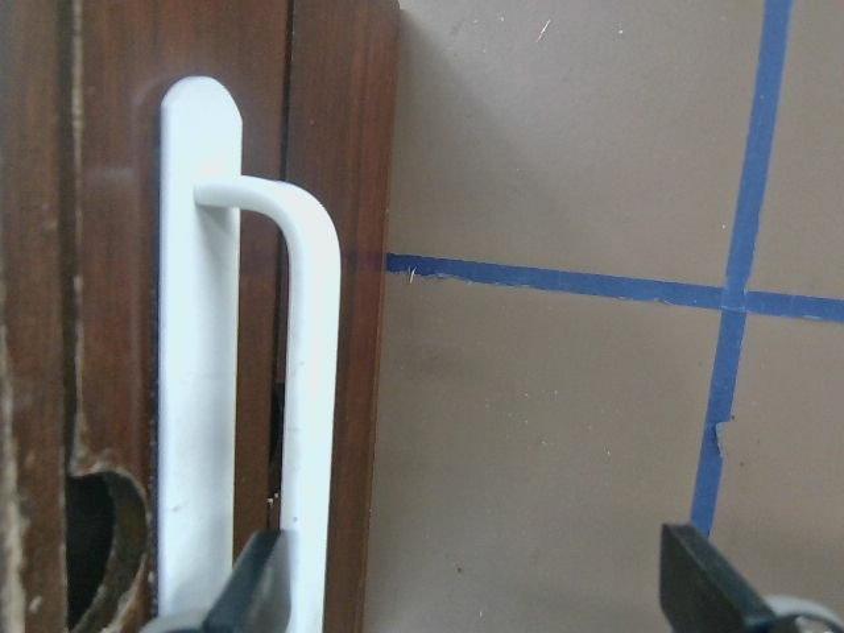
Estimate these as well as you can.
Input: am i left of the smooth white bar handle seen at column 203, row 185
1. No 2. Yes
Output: 1
